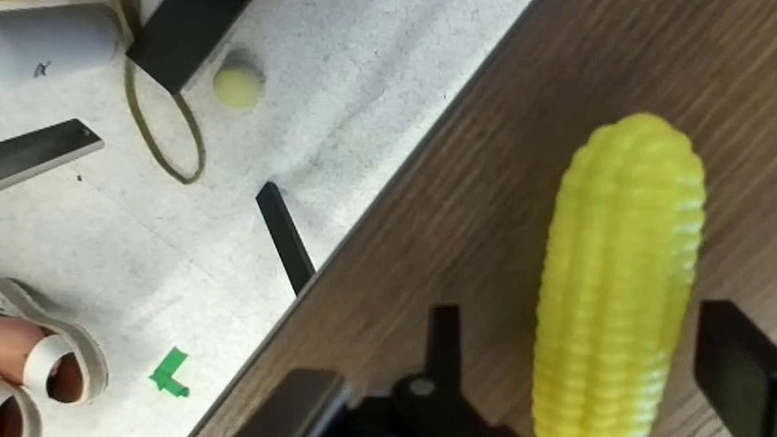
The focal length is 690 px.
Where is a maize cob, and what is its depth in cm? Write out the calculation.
Position in the image: (625, 232)
Opposite edges: (540, 287), (684, 313)
Size in pixels = √((684 - 540)² + (313 - 287)²) = 146 px
Actual size ≈ 3.2 cm
Depth = focal length × actual size / size in pixels = 690 × 3.2 / 146 = 15.1 cm
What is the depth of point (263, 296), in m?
1.022
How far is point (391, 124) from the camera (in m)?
0.915
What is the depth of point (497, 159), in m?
0.162
